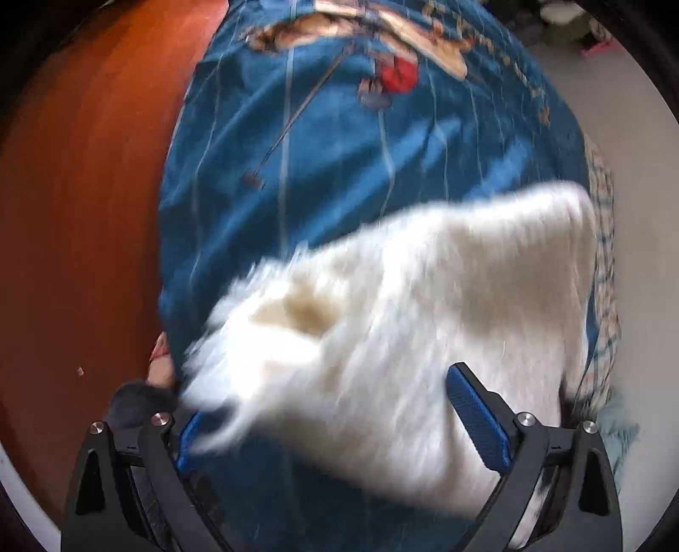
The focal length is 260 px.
Point to a blue printed bedsheet. It may not be in the frame, in which case answer 'N/A'.
[296, 148]
Is the spot at [465, 404] farther from the camera than the spot at [526, 425], or is it the other way around?
the spot at [465, 404]
